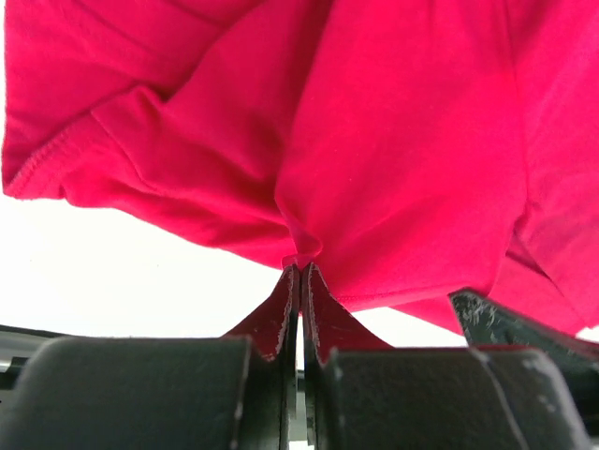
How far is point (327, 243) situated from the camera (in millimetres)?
158

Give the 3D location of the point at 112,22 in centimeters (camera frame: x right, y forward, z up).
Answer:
(-5.5, 10.3, 5.8)

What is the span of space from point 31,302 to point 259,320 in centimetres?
16.4

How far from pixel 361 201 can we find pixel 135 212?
0.10m

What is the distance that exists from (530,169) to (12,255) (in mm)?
267

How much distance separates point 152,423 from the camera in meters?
0.03

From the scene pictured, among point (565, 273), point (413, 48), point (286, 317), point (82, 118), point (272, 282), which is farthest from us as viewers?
point (565, 273)

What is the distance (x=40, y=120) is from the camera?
121mm

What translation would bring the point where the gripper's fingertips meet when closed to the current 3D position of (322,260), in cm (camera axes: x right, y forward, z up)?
(0.9, 1.0, 0.4)

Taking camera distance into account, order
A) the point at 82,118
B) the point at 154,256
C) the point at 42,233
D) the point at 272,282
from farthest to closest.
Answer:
the point at 272,282
the point at 154,256
the point at 42,233
the point at 82,118

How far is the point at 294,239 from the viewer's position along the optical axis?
15.1cm

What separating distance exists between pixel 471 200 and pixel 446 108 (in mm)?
53

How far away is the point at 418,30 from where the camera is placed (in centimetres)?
13.6

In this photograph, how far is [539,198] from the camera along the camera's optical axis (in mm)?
232

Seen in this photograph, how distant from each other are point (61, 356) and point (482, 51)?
17.3cm

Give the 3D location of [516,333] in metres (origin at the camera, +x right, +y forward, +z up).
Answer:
(0.124, 0.213, -0.063)

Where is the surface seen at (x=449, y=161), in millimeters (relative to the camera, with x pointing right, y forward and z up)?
(69, 174, 31)

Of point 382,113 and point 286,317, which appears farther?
point 382,113

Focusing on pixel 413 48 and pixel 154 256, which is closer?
pixel 413 48

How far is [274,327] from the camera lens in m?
0.08

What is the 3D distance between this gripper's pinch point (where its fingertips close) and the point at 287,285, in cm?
3.3

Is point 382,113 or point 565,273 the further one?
point 565,273

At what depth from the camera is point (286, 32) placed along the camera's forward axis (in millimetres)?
126

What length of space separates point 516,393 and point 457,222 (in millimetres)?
167

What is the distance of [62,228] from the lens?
6.37 inches

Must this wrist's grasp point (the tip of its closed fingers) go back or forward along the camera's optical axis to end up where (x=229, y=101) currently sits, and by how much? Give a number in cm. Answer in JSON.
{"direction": "back", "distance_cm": 1.8}

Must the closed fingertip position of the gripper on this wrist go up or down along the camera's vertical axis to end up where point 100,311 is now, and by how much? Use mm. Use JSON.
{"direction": "down", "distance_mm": 30}
